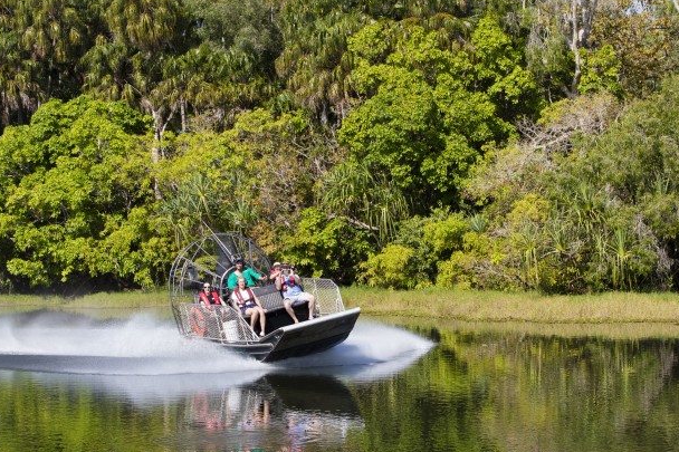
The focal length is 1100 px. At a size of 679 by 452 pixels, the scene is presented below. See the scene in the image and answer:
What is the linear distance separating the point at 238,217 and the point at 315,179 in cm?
482

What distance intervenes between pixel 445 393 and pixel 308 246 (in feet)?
88.1

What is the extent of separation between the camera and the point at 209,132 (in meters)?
51.6

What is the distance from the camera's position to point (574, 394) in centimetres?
2153

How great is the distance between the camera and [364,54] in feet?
162

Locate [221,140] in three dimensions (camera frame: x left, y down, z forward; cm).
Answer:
(541, -395, 5088)

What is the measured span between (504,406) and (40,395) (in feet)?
32.4

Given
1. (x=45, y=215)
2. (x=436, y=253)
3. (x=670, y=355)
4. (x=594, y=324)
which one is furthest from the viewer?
(x=45, y=215)

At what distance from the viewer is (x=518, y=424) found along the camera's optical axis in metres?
18.5

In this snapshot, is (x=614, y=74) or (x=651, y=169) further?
(x=614, y=74)

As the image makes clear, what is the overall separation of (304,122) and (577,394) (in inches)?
1267

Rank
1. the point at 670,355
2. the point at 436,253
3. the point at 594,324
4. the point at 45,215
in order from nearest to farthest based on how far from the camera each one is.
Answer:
the point at 670,355 → the point at 594,324 → the point at 436,253 → the point at 45,215

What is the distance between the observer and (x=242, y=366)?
26.5 meters

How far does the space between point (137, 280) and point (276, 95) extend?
11425mm

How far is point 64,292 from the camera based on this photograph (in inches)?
2245

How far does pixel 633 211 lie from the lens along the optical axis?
1466 inches

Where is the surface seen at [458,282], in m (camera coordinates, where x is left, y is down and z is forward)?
(-4.74, 2.27, 43.75)

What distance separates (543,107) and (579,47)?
3.33 m

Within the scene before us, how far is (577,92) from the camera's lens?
49.7 meters

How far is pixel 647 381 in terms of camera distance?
22766 mm

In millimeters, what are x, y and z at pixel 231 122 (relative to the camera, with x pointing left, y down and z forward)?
(5343, -5154, 54917)

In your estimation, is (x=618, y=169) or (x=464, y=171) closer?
(x=618, y=169)

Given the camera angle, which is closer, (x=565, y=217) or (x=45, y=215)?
(x=565, y=217)
